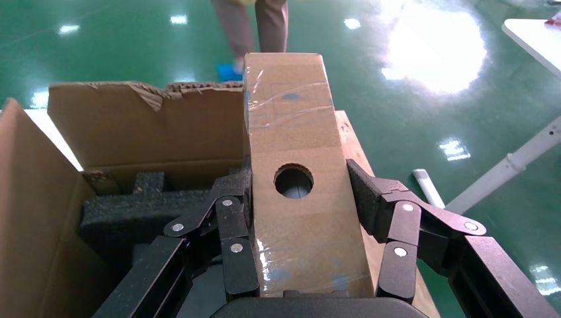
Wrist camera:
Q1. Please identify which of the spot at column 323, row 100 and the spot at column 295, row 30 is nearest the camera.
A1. The spot at column 323, row 100

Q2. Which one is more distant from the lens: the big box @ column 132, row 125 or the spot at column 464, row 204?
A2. The spot at column 464, row 204

